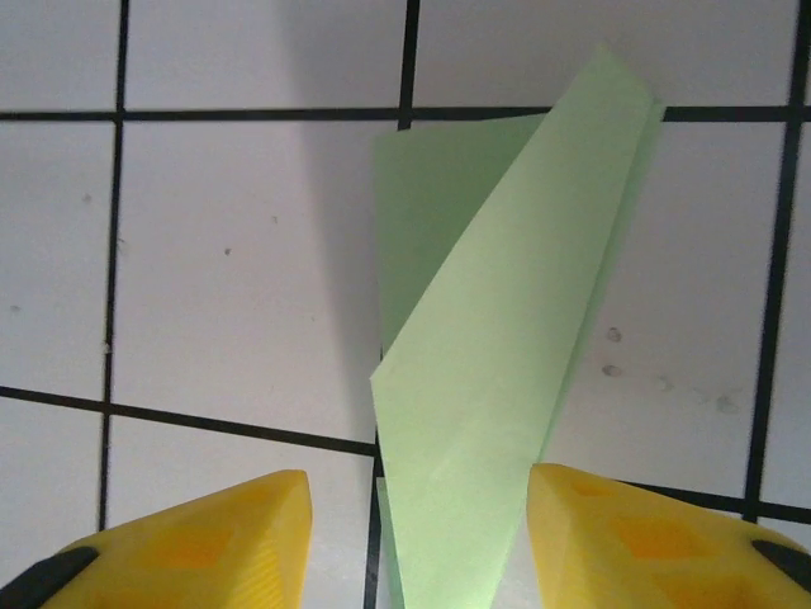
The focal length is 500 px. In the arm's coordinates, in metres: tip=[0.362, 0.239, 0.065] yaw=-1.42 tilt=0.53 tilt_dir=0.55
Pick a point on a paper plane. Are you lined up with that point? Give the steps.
Paper plane: at (496, 381)
Spot straight below the gripper: (444, 451)
Error right in the picture ~ 0.013 m
Error up in the picture ~ 0.017 m
Picture right, in the arm's axes = (cos(yaw), sin(yaw)) = (cos(-1.42), sin(-1.42)) = (0.150, -0.989)
Picture up, in the arm's axes = (-sin(yaw), cos(yaw)) = (0.989, 0.150)
Move = error right * picture right + error up * picture up = 0.013 * (0.150, -0.989) + 0.017 * (0.989, 0.150) = (0.019, -0.010) m
New position = tip + move = (0.362, 0.239) + (0.019, -0.010) = (0.381, 0.229) m
Length of the move = sqrt(0.019**2 + (-0.010)**2) = 0.021 m
Lined up (within 0.02 m)? 0.021 >= 0.02, so no
